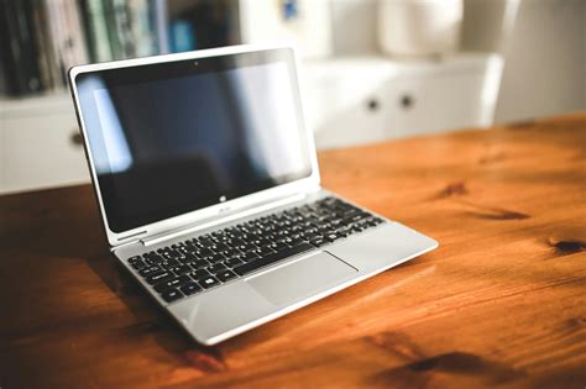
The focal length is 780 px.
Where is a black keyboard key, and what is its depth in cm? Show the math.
Pixel: (272, 258)
Edge pixels: (235, 272), (310, 245)
Apparent span = √((310 - 235)² + (272 - 245)²) = 80 px
Actual span ≈ 7.4 cm
Distance = focal length · actual span / apparent span = 780 · 7.4 / 80 = 72.2 cm
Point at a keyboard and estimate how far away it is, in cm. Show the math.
Pixel: (249, 246)
Edge pixels: (140, 276), (380, 219)
Apparent span = √((380 - 140)² + (276 - 219)²) = 247 px
Actual span ≈ 23.7 cm
Distance = focal length · actual span / apparent span = 780 · 23.7 / 247 = 74.8 cm
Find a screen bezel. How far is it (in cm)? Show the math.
Pixel: (219, 206)
Edge pixels: (88, 157), (313, 140)
Apparent span = √((313 - 88)² + (157 - 140)²) = 226 px
Actual span ≈ 23.6 cm
Distance = focal length · actual span / apparent span = 780 · 23.6 / 226 = 81.5 cm
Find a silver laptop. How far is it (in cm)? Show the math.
Pixel: (223, 189)
Edge pixels: (82, 66), (331, 293)
Apparent span = √((331 - 82)² + (293 - 66)²) = 337 px
Actual span ≈ 33.8 cm
Distance = focal length · actual span / apparent span = 780 · 33.8 / 337 = 78.2 cm
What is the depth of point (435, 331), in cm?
66.1
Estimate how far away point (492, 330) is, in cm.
65.9
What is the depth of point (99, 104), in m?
0.754
